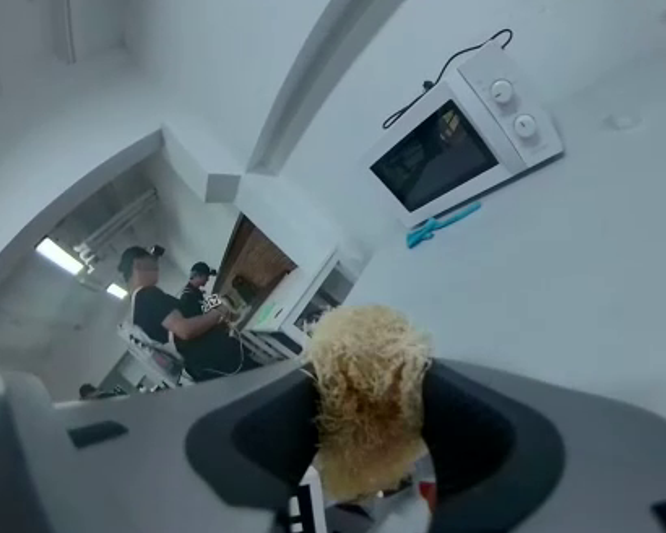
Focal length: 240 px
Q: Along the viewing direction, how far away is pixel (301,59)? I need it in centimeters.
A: ~78.5cm
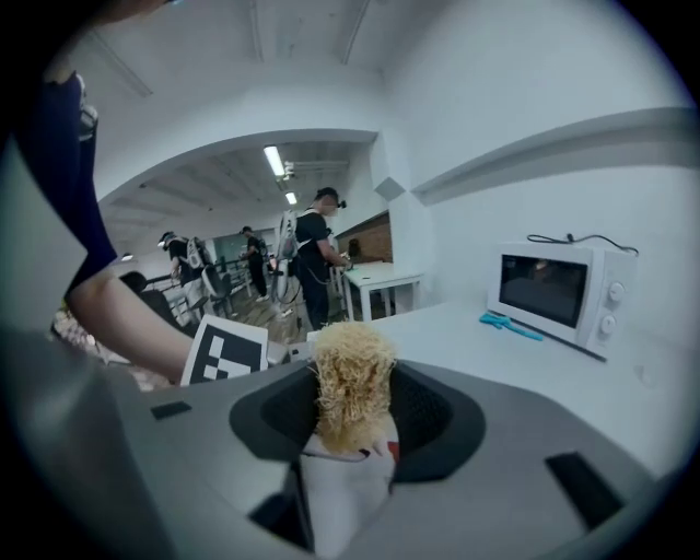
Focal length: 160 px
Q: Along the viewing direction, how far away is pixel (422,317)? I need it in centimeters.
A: ~55.5cm
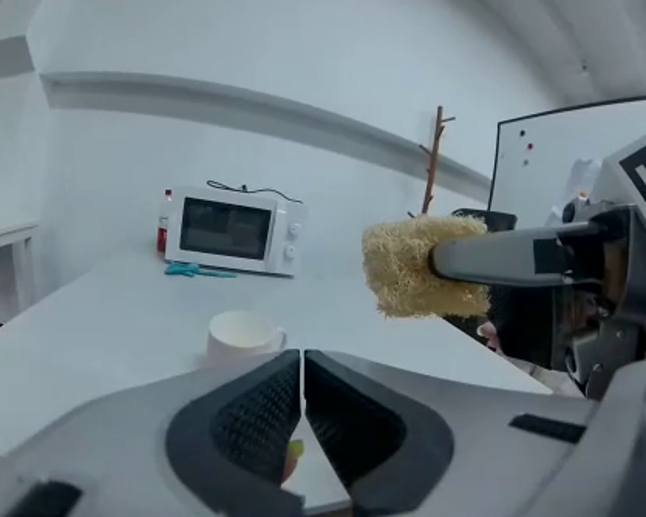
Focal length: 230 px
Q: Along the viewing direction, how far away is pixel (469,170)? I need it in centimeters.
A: ~140.8cm
